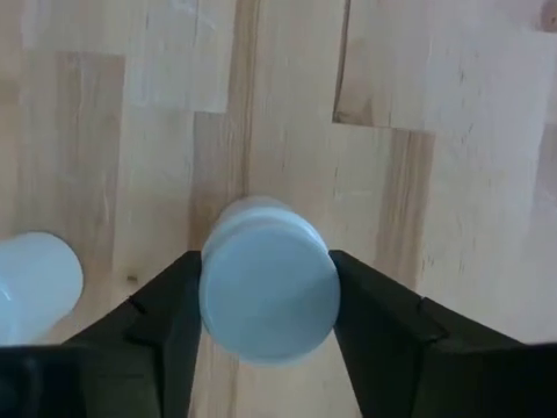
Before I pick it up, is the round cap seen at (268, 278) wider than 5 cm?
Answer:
nope
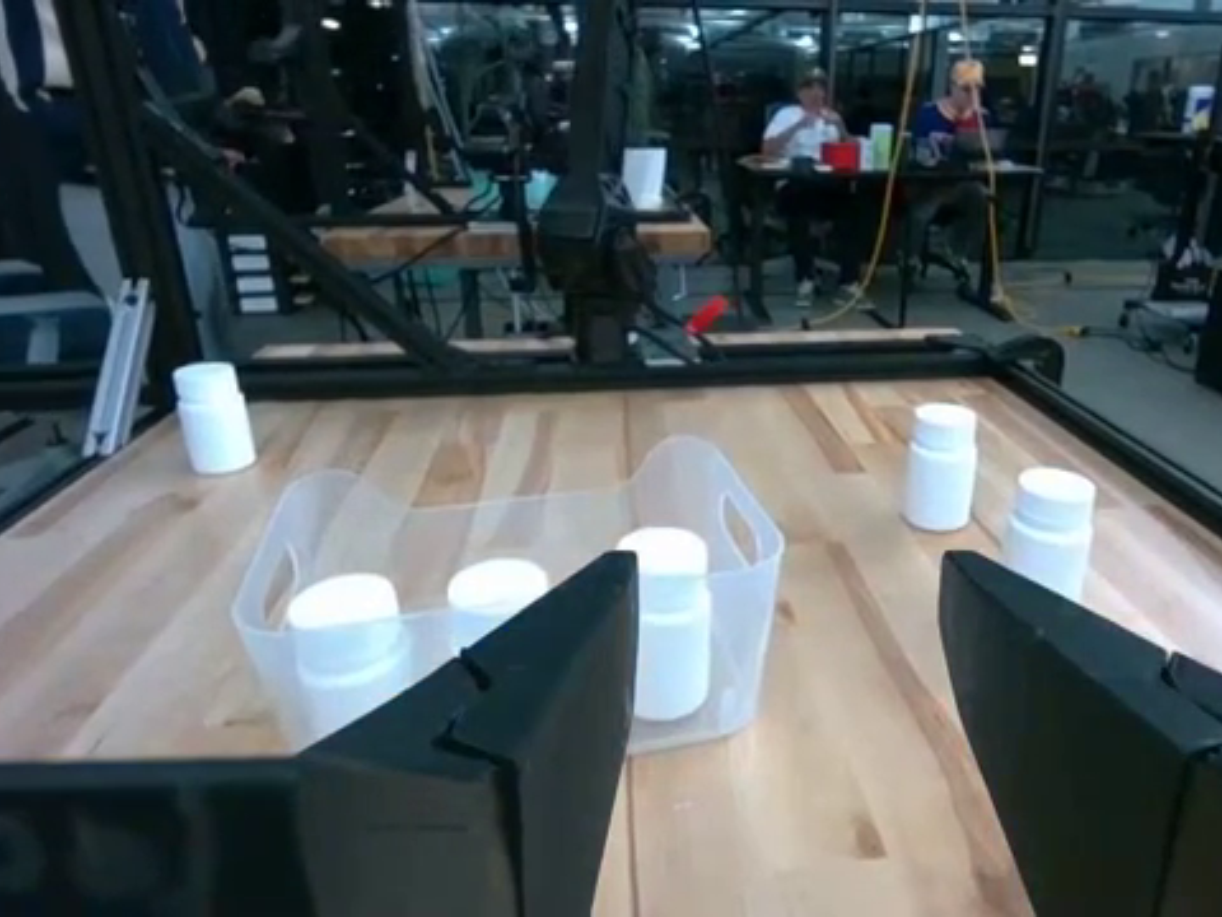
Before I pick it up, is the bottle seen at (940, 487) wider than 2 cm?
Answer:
yep
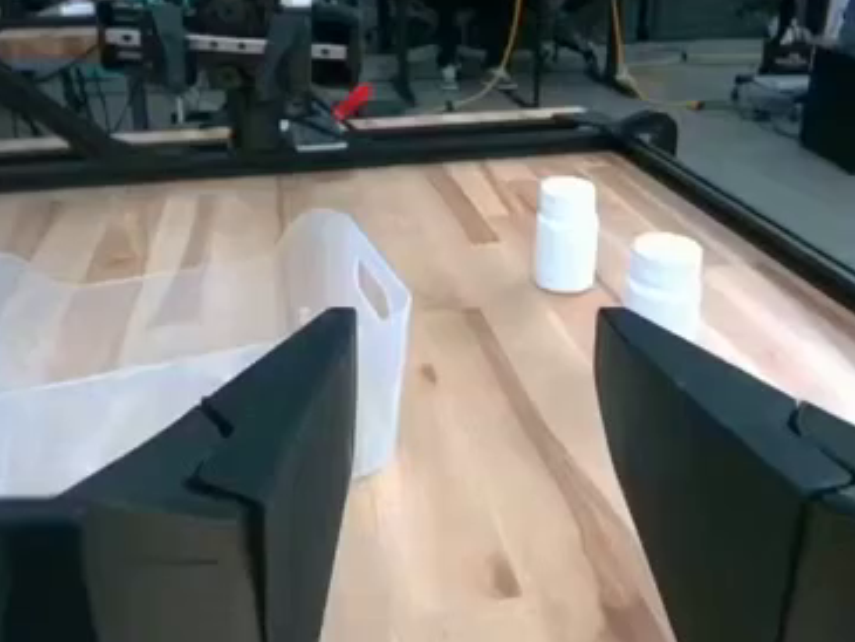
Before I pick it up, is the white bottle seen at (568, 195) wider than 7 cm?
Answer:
nope
